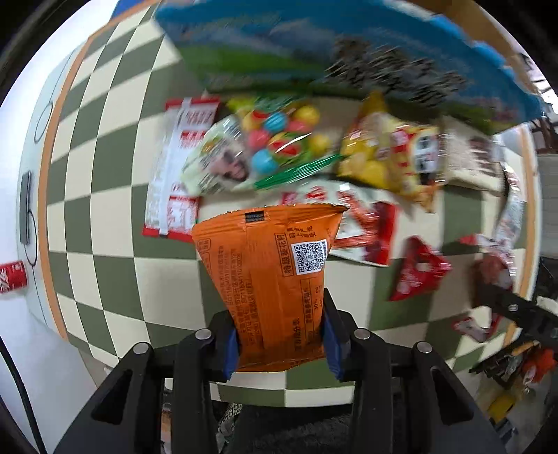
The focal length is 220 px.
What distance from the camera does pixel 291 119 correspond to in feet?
0.55

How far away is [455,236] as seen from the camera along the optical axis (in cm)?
17.6

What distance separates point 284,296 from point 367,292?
13.0 centimetres

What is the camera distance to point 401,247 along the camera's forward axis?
18.0 centimetres

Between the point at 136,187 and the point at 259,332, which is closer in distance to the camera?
the point at 259,332

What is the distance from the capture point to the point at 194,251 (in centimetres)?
18.9

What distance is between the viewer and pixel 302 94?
0.17 metres

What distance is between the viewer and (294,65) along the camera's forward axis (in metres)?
0.12

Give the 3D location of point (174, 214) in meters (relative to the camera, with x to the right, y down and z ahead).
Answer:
(-0.100, -0.020, 0.187)

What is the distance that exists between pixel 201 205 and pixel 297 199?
0.284ft

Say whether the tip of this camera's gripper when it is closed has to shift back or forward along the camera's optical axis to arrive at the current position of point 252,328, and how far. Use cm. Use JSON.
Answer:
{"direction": "back", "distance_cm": 4.3}

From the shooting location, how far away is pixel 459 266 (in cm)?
17.8

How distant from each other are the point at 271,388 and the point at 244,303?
0.18m

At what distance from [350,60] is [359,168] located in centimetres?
9.2

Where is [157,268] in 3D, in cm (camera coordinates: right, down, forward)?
(-12.5, 3.4, 19.2)

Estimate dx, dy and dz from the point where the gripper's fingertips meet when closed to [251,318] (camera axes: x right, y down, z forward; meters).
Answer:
(-0.012, 0.001, -0.044)

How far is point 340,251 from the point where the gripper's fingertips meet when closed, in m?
0.07

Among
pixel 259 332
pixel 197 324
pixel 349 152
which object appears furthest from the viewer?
pixel 197 324

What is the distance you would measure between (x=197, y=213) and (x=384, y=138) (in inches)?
7.18

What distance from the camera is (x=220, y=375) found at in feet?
0.20

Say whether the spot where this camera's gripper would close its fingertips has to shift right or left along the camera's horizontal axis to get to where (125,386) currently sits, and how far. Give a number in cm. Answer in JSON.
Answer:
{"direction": "left", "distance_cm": 5.1}

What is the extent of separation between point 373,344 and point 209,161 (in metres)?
0.18

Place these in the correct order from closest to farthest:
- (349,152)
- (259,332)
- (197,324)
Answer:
(259,332) → (349,152) → (197,324)

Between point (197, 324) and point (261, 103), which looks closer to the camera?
point (261, 103)

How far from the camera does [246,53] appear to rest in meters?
0.11

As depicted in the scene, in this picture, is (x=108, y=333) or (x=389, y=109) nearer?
(x=389, y=109)

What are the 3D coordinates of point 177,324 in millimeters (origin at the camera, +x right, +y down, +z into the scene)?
(-108, 94, 195)
